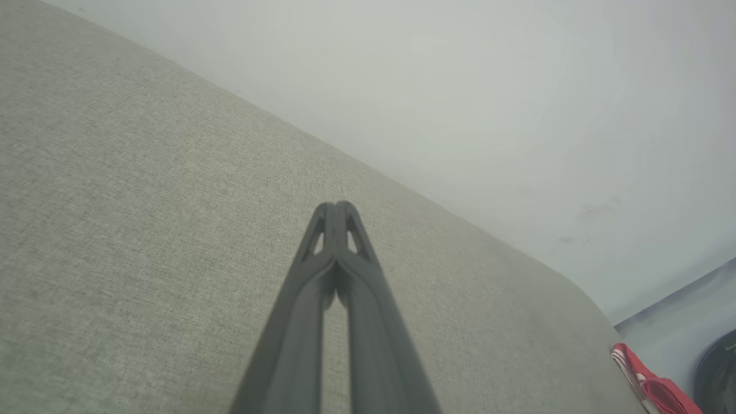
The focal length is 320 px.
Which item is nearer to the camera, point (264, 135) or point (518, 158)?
point (264, 135)

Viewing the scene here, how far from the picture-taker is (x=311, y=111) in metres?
0.589

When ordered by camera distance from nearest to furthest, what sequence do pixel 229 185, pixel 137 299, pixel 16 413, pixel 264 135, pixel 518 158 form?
pixel 16 413 → pixel 137 299 → pixel 229 185 → pixel 264 135 → pixel 518 158

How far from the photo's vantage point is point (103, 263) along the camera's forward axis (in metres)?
0.166

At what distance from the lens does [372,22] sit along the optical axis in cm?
50.8

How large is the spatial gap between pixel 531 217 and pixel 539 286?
0.326m

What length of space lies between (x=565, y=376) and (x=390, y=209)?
0.868 feet

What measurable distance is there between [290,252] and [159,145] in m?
0.137

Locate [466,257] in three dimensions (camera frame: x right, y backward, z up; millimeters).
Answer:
(126, -427, -64)

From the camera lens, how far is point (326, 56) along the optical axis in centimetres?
53.4

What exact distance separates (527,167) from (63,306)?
29.84 inches

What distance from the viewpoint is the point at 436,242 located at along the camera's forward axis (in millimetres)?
407

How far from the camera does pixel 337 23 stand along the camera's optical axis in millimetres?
505

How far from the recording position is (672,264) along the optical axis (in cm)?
94.4

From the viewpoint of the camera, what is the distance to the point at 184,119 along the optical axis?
29.2 cm

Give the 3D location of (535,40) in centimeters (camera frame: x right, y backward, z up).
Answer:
(29.0, -54.7, 28.7)

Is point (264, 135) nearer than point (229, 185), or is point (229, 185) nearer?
point (229, 185)

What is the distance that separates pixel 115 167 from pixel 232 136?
0.124 metres

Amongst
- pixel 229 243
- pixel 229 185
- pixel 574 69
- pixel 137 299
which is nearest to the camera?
pixel 137 299

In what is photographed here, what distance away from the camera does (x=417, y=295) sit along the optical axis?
307mm

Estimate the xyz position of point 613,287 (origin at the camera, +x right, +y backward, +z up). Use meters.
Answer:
(0.734, -0.994, -0.242)

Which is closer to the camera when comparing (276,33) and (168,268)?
(168,268)

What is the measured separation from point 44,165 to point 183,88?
188 millimetres
